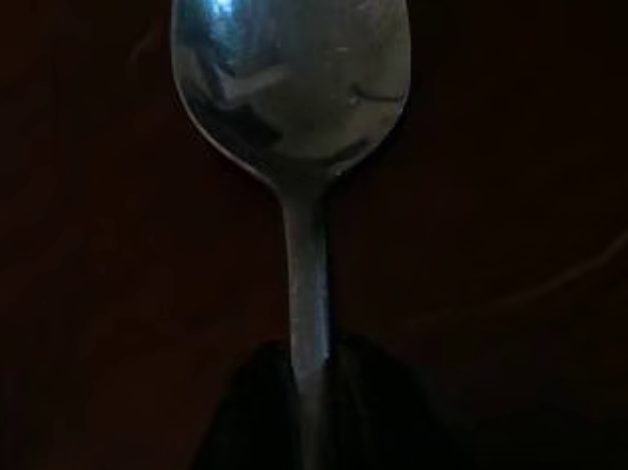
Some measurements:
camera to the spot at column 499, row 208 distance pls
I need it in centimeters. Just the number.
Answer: 12.2
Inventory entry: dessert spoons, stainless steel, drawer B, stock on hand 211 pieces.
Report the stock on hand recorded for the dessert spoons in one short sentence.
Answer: The stock on hand is 211 pieces.
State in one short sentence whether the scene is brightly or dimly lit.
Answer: The scene is dimly lit.
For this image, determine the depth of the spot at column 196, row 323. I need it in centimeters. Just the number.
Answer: 11.7
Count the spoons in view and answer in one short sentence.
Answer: There is one spoon in view.
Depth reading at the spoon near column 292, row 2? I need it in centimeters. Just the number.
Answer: 11.6
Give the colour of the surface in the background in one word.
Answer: Brown
